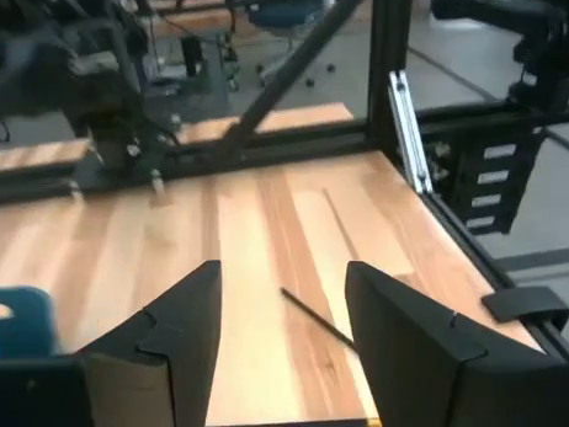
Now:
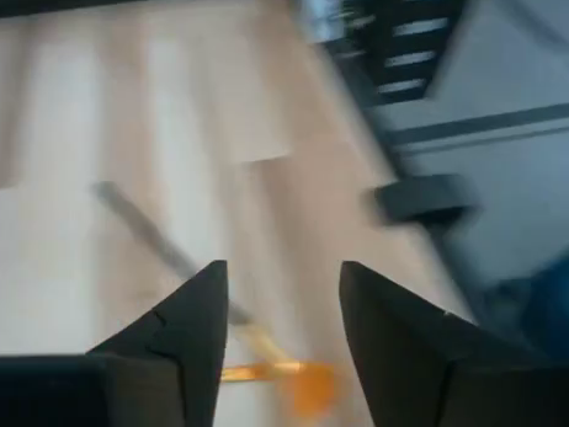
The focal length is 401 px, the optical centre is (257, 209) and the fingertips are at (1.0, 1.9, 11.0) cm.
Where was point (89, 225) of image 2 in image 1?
[278, 317]
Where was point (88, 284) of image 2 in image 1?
[286, 357]
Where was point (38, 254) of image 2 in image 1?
[246, 336]
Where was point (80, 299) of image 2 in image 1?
[283, 367]
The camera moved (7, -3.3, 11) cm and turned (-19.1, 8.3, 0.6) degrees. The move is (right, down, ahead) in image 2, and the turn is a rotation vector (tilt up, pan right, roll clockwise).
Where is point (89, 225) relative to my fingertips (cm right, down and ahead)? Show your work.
Match in image 1: (278, 317)
Lens distortion: small
Without the rotation = (278, 317) rotated by (19.1, -8.3, -0.6) degrees = (220, 181)
Disparity in x = 220 - 89 = 131 px
Pixels from centre = 220 - 257 = -37 px
Depth = (focal length · move right - pixels from centre · move ahead) / disparity = (401 · 7 - (-37) · 11) / 131 = (2807 - (-407)) / 131 = 3214 / 131 = 24.5 cm
Right of the camera = (x - centre x) · depth / focal length = (89 - 257) · 24.5 / 401 = -10.3 cm
Down from the camera = (y - centre y) · depth / focal length = (225 - 209) · 24.5 / 401 = 1.0 cm
From the fingertips = (right, down, depth) - fingertips = (-10.3, 1.0, 24.5) - (1.0, 1.9, 11.0) = (-11.3, -0.9, 13.5) cm
Between the fingers? no
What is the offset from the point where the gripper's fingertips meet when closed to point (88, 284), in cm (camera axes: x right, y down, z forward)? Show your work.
Match in image 1: (286, 357)
Lens distortion: small
Without the rotation = (286, 357) rotated by (19.1, -8.3, -0.6) degrees = (228, 217)
Disparity in x = 228 - 88 = 140 px
Pixels from centre = 228 - 257 = -29 px
Depth = (focal length · move right - pixels from centre · move ahead) / disparity = (401 · 7 - (-29) · 11) / 140 = (2807 - (-319)) / 140 = 3126 / 140 = 22.3 cm
Right of the camera = (x - centre x) · depth / focal length = (88 - 257) · 22.3 / 401 = -9.4 cm
Down from the camera = (y - centre y) · depth / focal length = (284 - 209) · 22.3 / 401 = 4.2 cm
From the fingertips = (right, down, depth) - fingertips = (-9.4, 4.2, 22.3) - (1.0, 1.9, 11.0) = (-10.4, 2.3, 11.3) cm
Between the fingers? no
